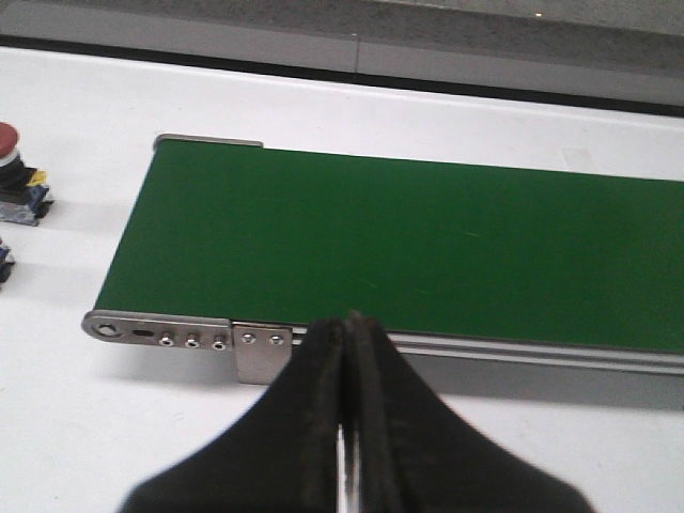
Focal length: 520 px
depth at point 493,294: 31.9 cm.
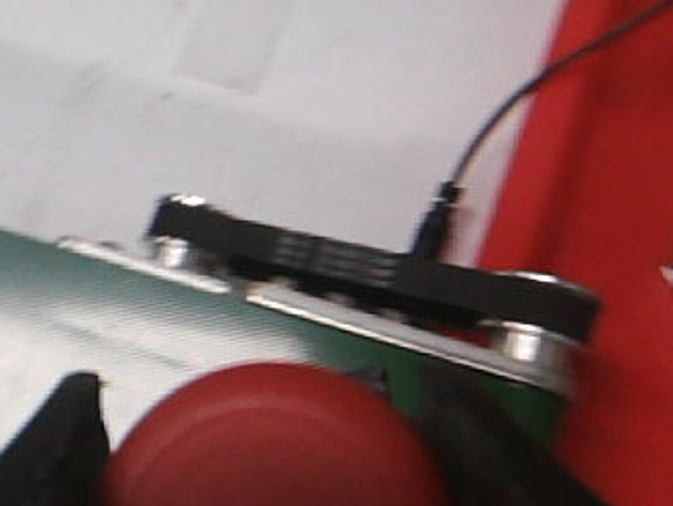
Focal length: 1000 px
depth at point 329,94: 32.9 cm.
